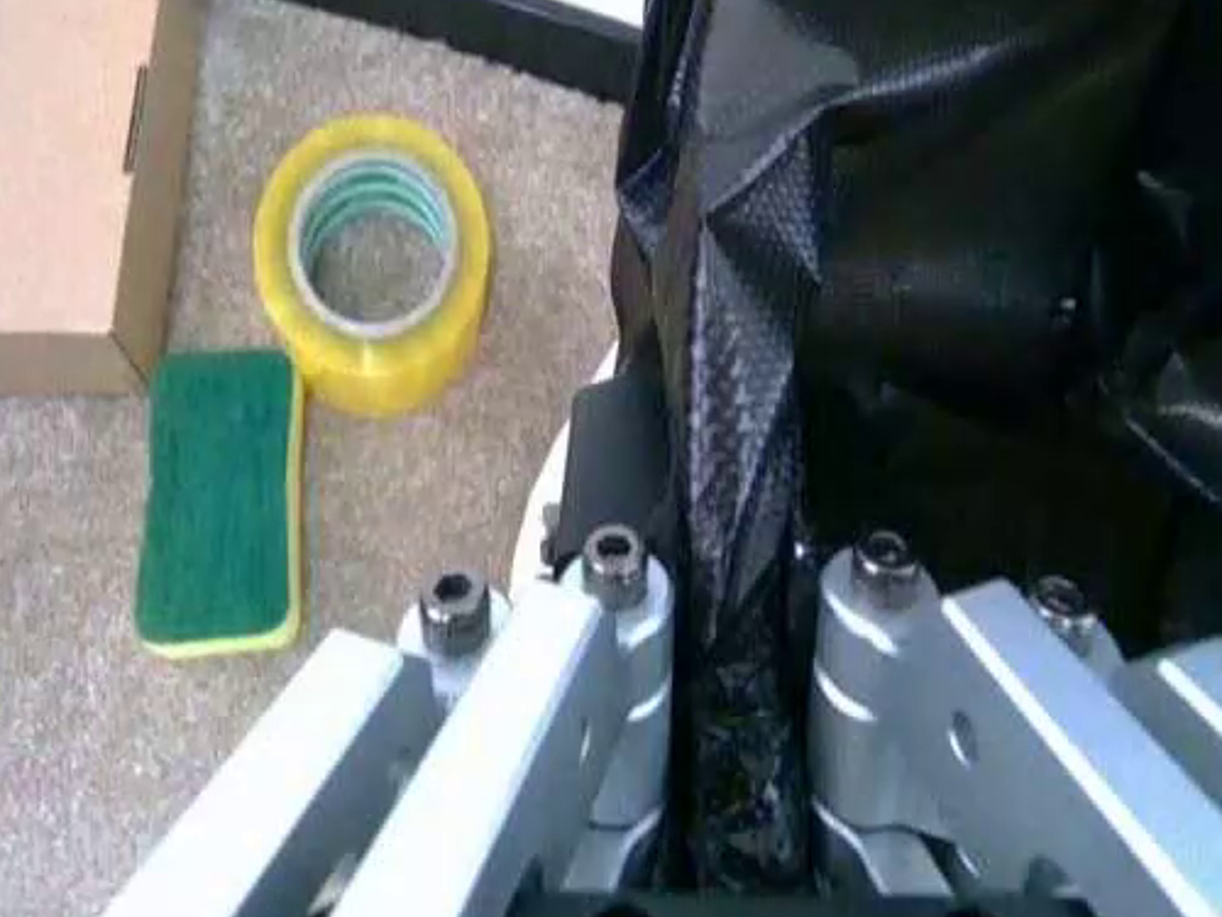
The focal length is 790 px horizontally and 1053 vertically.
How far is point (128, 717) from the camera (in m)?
0.359
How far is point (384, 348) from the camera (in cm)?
41.2
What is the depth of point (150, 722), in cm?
36.0
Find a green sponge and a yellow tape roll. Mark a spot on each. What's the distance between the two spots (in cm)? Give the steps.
Green sponge: at (223, 524), depth ≈ 37.2 cm
Yellow tape roll: at (353, 167), depth ≈ 43.8 cm
Gap across the image ≈ 14.4 cm
Depth gap = 43.8 - 37.2 = 6.6 cm
Distance = √(gap across the image² + depth gap²) = √(14.4² + 6.6²) = 15.8 cm
